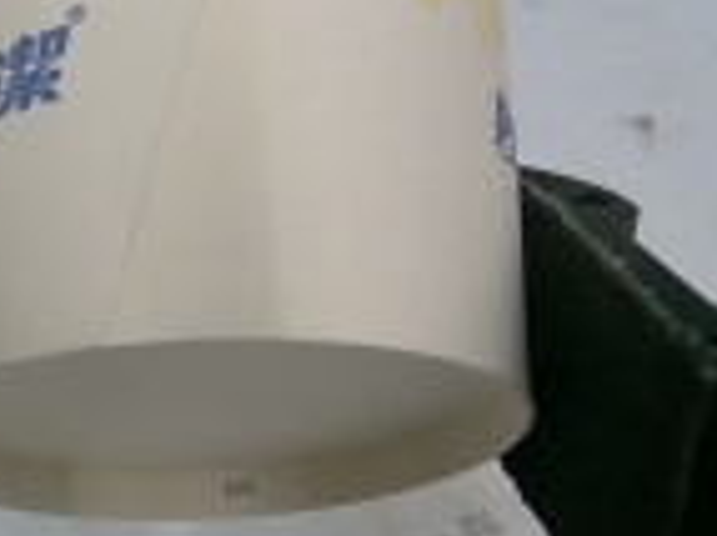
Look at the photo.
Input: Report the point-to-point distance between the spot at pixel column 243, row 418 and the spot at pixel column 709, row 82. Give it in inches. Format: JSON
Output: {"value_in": 11.8}
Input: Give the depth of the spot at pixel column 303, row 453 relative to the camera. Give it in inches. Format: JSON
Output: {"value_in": 4.0}
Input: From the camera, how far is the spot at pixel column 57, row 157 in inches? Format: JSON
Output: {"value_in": 2.9}
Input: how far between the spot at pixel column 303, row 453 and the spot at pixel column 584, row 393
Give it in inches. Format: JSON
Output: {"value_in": 1.0}
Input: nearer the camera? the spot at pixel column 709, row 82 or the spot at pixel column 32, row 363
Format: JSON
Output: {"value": "spot at pixel column 32, row 363"}
